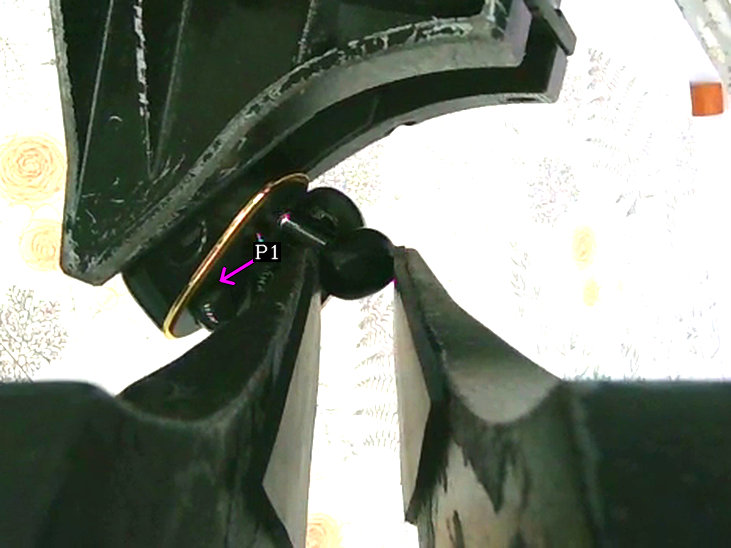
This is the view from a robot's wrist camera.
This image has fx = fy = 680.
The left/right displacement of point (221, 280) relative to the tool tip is 0.032 m left.
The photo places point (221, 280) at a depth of 0.161 m.
